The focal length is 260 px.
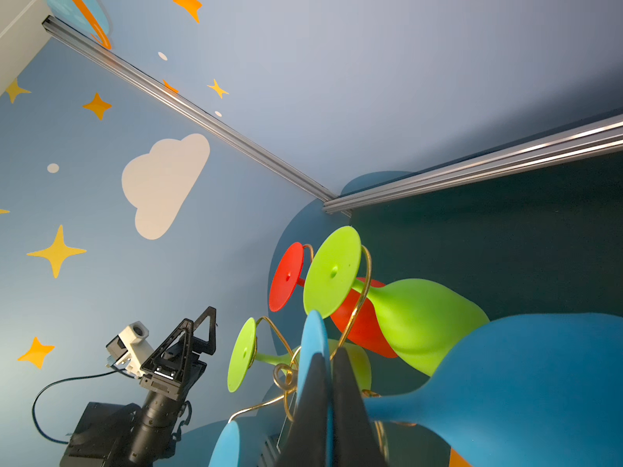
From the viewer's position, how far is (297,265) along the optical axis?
28.7 centimetres

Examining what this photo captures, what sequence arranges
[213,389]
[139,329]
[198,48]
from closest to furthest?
[139,329], [198,48], [213,389]

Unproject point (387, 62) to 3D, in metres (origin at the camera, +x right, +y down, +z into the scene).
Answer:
(0.118, -0.248, 0.384)

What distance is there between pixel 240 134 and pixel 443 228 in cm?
62.2

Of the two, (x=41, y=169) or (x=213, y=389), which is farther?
(x=213, y=389)

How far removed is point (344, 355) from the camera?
92 millimetres

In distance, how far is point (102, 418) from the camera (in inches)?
15.91

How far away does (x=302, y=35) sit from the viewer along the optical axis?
15.69 inches

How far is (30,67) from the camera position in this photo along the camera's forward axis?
626 millimetres

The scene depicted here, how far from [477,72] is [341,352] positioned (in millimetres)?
418

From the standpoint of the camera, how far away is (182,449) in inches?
29.74

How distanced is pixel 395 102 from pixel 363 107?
0.209 feet

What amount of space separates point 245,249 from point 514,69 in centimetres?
73.8

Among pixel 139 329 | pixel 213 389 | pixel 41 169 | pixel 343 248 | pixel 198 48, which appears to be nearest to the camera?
pixel 343 248

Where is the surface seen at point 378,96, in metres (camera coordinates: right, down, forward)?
(0.121, -0.231, 0.450)

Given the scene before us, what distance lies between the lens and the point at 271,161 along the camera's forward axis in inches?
33.19

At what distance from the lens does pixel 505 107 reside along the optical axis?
378 mm

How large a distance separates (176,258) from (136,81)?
45.5cm

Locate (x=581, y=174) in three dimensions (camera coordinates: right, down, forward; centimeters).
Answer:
(41.0, -8.4, 37.4)

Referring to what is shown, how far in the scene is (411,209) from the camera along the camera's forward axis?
0.67 metres

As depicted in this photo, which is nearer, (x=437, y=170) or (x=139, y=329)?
(x=139, y=329)

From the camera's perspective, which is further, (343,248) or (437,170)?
(437,170)

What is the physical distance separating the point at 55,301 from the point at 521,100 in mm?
997
